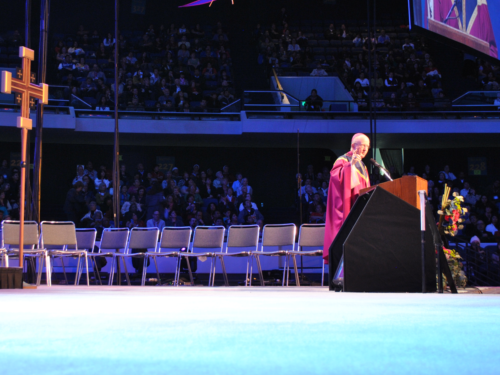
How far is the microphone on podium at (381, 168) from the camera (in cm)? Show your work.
Edges: (370, 158), (392, 180)
True span ~ 23.7 cm
Apparent span = sqrt((392 - 370)**2 + (180 - 158)**2) = 31 px
Focal length ~ 650 px
Distance = focal length * true span / apparent span = 650 * 23.7 / 31 = 496.9 cm
